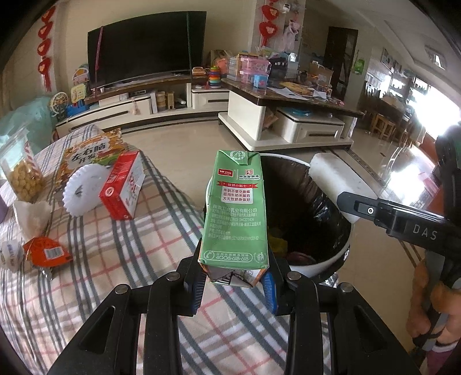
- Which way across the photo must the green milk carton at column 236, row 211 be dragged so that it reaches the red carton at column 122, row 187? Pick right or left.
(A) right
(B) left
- (B)
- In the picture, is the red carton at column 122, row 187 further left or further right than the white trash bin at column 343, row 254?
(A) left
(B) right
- (A)
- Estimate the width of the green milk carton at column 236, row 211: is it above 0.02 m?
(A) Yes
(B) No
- (A)
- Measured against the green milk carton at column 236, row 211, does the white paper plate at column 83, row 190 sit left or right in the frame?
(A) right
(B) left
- (B)
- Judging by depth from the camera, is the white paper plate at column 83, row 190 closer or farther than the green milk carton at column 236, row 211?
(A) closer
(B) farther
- (B)
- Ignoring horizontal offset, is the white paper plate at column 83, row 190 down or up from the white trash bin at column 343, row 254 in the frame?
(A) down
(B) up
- (B)
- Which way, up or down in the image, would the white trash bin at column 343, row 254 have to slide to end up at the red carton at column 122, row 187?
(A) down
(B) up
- (B)
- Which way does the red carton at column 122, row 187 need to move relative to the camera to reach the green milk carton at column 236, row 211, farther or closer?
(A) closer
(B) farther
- (A)
